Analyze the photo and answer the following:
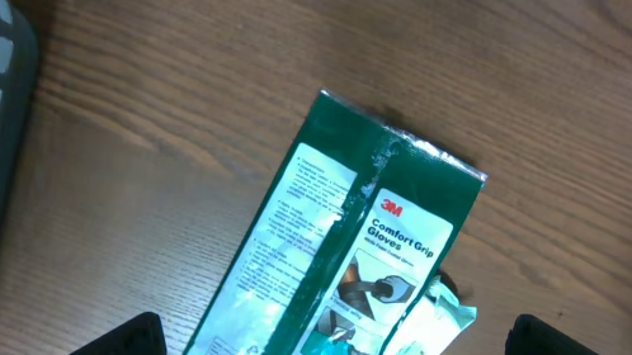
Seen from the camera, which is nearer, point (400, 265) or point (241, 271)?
point (400, 265)

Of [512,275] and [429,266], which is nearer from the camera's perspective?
[429,266]

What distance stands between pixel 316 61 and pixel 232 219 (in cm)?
13.8

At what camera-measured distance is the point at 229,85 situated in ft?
1.04

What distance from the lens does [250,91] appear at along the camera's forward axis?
318 millimetres

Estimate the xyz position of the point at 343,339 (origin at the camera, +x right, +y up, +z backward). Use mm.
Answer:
(19, -115, -287)

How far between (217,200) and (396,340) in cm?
17.0

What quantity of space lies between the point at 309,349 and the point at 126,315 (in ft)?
0.47

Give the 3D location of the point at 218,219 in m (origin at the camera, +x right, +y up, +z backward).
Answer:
(-0.074, -0.033, -0.318)

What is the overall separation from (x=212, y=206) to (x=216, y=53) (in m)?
0.12

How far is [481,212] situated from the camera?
1.064 feet

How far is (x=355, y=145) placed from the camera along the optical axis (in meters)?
0.30

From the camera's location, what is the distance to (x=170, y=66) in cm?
31.6

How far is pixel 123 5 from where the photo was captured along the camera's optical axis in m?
0.32

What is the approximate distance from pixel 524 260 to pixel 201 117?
11.05 inches

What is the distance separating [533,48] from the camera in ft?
1.06

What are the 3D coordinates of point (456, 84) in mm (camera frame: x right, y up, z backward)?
(111, 73, -323)

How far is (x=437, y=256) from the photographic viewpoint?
0.29 metres

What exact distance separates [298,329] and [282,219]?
0.263ft

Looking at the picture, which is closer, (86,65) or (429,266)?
(429,266)

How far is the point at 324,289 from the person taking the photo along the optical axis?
0.29 metres
